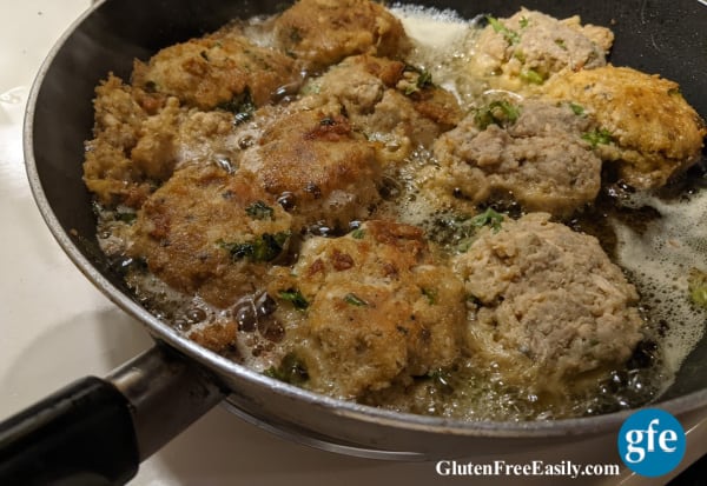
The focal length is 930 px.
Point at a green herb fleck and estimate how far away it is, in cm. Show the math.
Position in the image: (258, 247)
Opposite edges: (222, 247), (286, 241)
Size in pixels = sqrt((286 - 222)**2 + (247 - 241)**2) = 64 px
Physical size ~ 2.6 cm
Distance = focal length * physical size / size in pixels = 930 * 2.6 / 64 = 37.8 cm
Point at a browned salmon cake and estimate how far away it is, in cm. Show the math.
Position in the image: (370, 310)
Opposite edges: (281, 310), (462, 307)
Size in pixels = sqrt((462 - 281)**2 + (310 - 307)**2) = 181 px
Physical size ~ 6.9 cm
Distance = focal length * physical size / size in pixels = 930 * 6.9 / 181 = 35.5 cm
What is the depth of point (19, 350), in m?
0.398
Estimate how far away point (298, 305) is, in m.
0.370
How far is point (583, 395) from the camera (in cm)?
35.9
